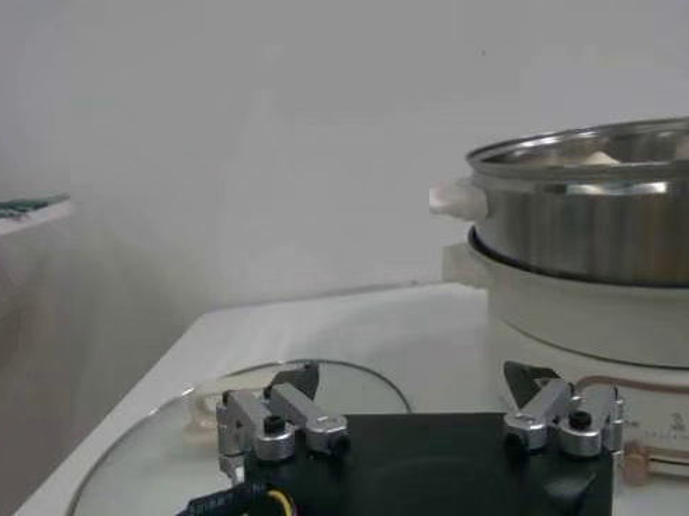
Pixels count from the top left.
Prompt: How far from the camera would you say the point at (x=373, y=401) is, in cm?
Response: 45 cm

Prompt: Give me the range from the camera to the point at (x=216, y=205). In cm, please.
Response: 72 cm

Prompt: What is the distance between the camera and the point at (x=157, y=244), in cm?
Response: 75 cm

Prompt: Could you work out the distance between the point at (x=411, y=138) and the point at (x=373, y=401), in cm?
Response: 38 cm

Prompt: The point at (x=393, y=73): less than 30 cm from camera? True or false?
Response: false

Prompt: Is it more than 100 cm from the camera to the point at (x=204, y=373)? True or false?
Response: false

